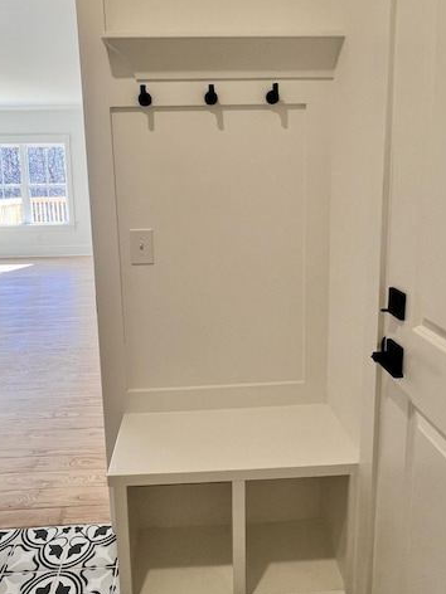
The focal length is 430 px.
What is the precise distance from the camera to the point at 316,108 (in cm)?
141

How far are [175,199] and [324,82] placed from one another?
2.11ft

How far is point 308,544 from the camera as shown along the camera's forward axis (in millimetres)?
1709

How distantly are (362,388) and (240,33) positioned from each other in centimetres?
114

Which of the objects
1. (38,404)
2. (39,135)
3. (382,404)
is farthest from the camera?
(39,135)

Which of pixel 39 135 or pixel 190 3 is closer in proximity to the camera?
pixel 190 3

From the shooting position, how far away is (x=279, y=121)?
1413 millimetres

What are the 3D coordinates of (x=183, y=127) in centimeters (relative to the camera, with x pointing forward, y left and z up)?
(139, 14, 58)

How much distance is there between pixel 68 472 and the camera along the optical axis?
2187 mm

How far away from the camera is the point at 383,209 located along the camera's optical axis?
3.63ft

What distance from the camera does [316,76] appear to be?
1365mm

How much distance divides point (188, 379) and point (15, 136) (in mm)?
7169

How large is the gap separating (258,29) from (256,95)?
0.21 metres

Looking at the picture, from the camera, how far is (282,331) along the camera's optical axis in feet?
5.34

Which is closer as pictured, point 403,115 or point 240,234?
point 403,115

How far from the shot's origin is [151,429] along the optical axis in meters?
1.56

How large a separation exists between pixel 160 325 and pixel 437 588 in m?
1.03

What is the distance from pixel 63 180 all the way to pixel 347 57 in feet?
23.5

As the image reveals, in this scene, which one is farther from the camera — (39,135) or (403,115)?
(39,135)

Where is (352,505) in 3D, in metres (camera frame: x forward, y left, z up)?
(1.44, -0.40, -0.64)

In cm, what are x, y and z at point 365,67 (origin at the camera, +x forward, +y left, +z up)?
(113, -40, 64)

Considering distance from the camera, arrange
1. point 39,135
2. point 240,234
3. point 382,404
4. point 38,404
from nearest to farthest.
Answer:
point 382,404 → point 240,234 → point 38,404 → point 39,135

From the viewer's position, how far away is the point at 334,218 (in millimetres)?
1485
